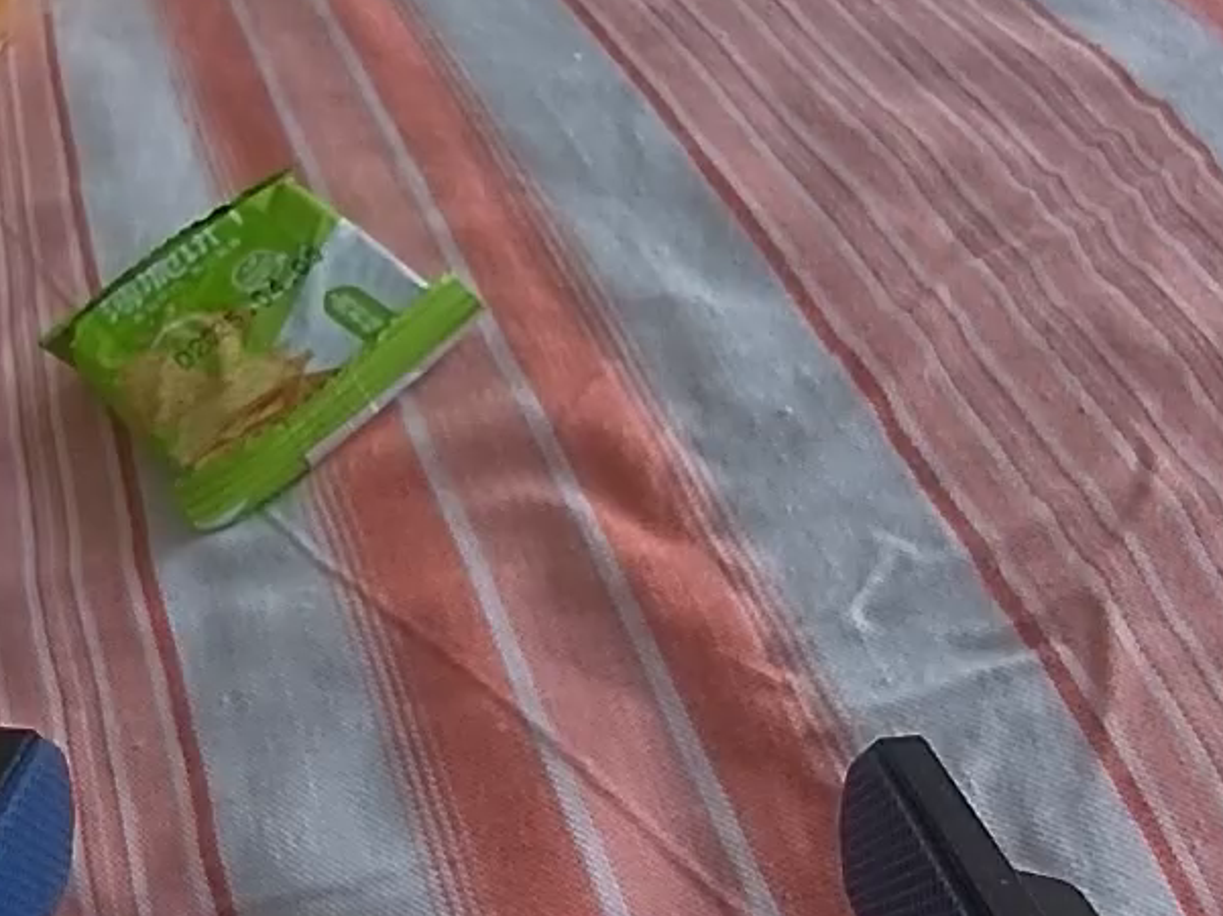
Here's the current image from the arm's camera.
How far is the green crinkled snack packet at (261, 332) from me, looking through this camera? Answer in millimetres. 204 millimetres.
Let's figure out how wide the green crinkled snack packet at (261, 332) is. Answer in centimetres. 5.1 centimetres.
